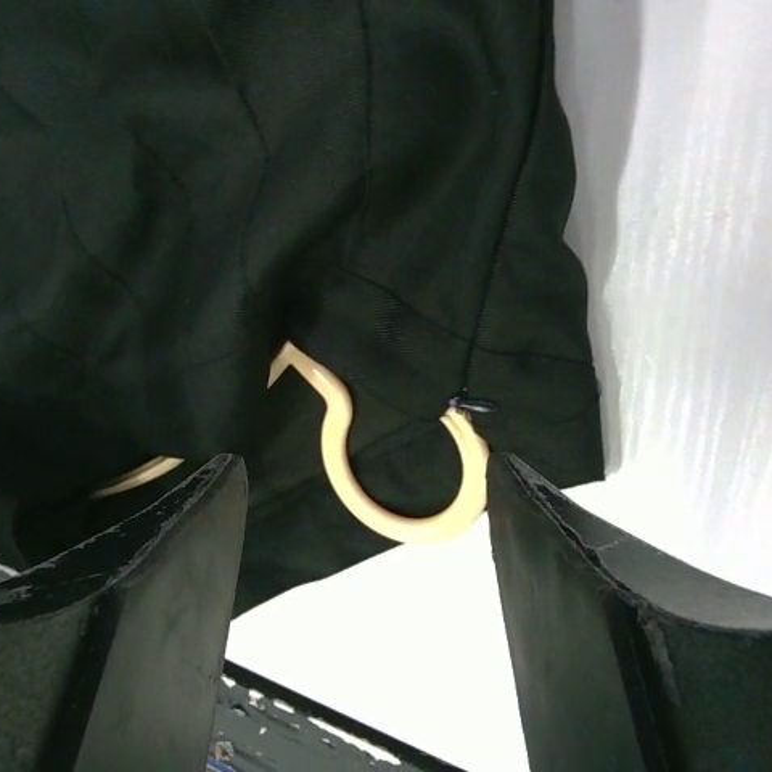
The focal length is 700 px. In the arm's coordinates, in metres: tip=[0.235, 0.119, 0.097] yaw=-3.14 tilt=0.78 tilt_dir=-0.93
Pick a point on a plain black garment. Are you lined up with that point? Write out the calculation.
Plain black garment: at (97, 193)
Spot straight below the gripper: (496, 379)
Error right in the picture ≈ -0.141 m
Error up in the picture ≈ 0.054 m
Picture right, in the arm's axes = (cos(yaw), sin(yaw)) = (cos(-3.14), sin(-3.14)) = (-1.000, -0.002)
Picture up, in the arm's axes = (-sin(yaw), cos(yaw)) = (0.002, -1.000)
Move = error right × picture right + error up × picture up = -0.141 × (-1.000, -0.002) + 0.054 × (0.002, -1.000) = (0.141, -0.054) m
Goal = tip + move = (0.235, 0.119) + (0.141, -0.054) = (0.376, 0.065) m
Distance to move = √(0.141² + (-0.054)²) = 0.151 m
Lined up (within 0.02 m)? 0.151 ≥ 0.02, so no
